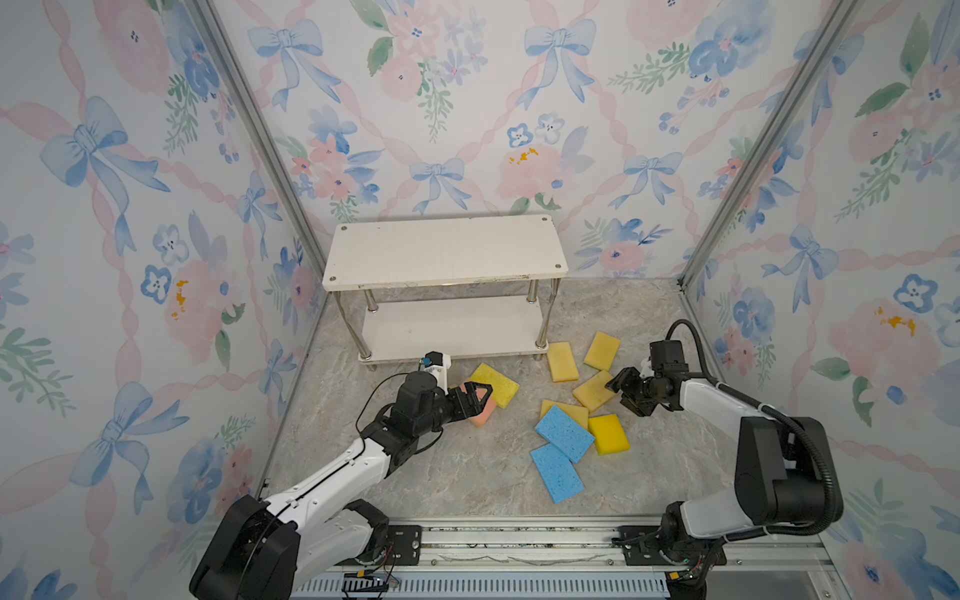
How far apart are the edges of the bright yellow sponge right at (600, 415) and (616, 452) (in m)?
0.090
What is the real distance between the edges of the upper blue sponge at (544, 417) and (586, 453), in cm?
12.2
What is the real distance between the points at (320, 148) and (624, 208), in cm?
82.4
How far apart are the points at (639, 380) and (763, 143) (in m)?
0.643
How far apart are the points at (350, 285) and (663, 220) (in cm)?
89.4
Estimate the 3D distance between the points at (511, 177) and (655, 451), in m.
0.776
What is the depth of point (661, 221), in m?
1.098
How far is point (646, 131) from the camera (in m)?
0.904
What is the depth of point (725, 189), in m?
1.013
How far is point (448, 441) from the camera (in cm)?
89.9
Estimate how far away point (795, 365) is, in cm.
83.1
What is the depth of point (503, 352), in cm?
98.3
